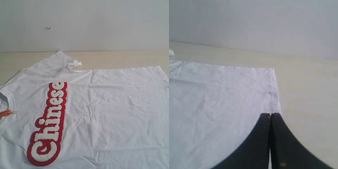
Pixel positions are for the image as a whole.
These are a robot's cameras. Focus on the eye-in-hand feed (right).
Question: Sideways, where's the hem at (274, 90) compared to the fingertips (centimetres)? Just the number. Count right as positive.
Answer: 1.7

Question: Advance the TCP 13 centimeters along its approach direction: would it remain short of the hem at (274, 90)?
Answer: yes

